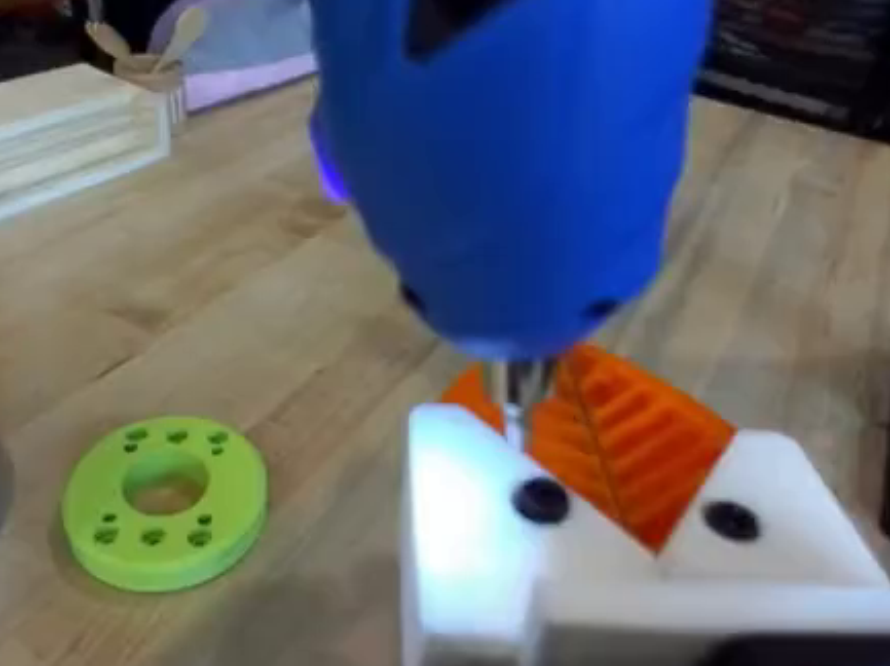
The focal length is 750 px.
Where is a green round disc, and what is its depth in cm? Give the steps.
Pixel: (151, 549)
Edges: (62, 504), (266, 504)
Apparent size = 266 - 62 = 204 px
True size ≈ 8.7 cm
Depth = focal length × true size / apparent size = 750 × 8.7 / 204 = 32.0 cm
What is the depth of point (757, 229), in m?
0.620
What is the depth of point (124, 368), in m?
0.424
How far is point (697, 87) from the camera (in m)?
1.739
